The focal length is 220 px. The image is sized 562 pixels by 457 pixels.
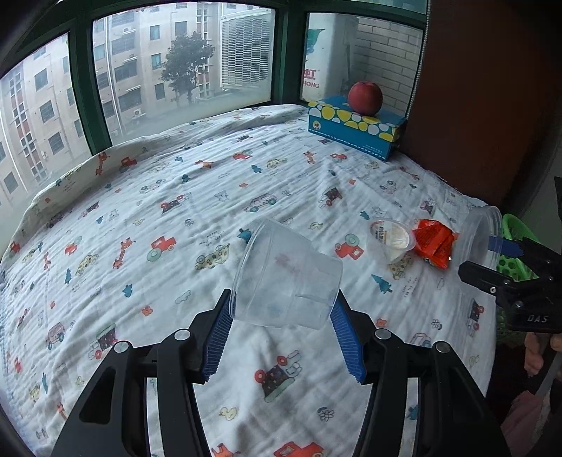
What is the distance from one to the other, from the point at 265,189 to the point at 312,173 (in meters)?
0.10

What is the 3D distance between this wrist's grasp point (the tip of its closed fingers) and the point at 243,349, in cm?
8.7

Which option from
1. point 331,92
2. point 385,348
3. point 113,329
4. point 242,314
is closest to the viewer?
point 385,348

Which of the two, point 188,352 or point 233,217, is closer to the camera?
point 188,352

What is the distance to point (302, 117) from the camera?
23.63 inches

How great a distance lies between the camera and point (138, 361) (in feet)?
0.20

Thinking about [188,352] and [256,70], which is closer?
[188,352]

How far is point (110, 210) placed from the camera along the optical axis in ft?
0.97

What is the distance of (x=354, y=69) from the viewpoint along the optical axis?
78.4 cm

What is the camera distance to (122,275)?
0.22 meters

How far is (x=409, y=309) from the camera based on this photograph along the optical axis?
20.7 cm

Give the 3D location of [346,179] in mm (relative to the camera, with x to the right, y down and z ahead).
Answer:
(119, -108, 368)

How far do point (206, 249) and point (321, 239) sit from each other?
5.71 inches

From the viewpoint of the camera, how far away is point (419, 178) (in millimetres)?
395

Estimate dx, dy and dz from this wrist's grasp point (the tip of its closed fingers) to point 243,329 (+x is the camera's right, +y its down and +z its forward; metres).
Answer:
(-0.035, 0.050, 0.059)

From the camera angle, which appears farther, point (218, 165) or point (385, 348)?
point (218, 165)

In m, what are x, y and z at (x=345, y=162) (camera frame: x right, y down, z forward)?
(0.133, -0.155, 0.408)

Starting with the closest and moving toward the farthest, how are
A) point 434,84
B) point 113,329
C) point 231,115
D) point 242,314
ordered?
point 242,314 < point 113,329 < point 434,84 < point 231,115

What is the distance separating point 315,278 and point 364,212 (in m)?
0.23

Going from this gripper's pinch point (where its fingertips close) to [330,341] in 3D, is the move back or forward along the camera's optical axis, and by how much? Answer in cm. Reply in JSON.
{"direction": "forward", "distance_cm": 5.7}

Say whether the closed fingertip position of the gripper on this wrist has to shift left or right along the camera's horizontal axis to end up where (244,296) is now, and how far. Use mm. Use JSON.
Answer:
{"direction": "left", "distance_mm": 18}

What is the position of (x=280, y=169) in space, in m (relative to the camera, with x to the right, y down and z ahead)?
(0.001, -0.126, 0.379)

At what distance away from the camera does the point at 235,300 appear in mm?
106

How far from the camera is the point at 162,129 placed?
45.4 cm

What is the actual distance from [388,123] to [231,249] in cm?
42.2

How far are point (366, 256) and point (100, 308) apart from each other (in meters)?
0.34

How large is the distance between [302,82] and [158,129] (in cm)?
53.9
